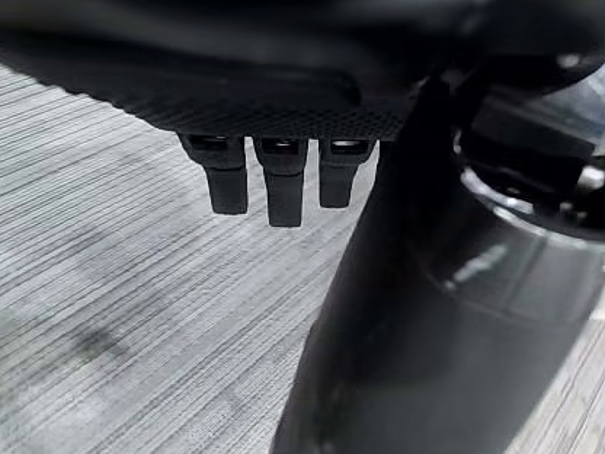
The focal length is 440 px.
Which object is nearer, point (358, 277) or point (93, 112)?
point (358, 277)

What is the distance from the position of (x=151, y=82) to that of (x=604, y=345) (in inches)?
57.90

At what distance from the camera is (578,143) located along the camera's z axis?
0.060 meters

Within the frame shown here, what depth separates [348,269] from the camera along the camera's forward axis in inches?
2.89

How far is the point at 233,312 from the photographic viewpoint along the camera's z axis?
2.213ft

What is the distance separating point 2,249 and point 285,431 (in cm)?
57.5

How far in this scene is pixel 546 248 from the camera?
0.054 m

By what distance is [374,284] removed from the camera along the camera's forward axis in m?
0.066

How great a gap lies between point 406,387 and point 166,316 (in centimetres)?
60.4

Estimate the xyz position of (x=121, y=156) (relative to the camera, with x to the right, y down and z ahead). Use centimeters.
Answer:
(-24.4, -9.6, 61.8)

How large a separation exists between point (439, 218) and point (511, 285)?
0.013 m

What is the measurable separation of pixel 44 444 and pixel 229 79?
621mm

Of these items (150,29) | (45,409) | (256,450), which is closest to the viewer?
(150,29)

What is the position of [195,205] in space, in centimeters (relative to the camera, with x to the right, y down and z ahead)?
(-15.5, -3.1, 66.2)

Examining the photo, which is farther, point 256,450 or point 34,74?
point 256,450

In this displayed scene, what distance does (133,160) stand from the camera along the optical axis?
2.051ft

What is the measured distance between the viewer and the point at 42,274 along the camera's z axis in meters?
0.559

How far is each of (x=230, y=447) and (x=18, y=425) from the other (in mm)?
267

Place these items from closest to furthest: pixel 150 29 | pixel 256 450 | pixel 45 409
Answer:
pixel 150 29 < pixel 45 409 < pixel 256 450

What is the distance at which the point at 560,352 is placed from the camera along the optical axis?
0.062 m

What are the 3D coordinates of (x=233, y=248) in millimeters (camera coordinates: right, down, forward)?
(-104, 33, 686)

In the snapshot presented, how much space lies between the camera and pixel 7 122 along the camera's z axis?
1.835ft

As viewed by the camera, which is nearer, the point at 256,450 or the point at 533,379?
the point at 533,379
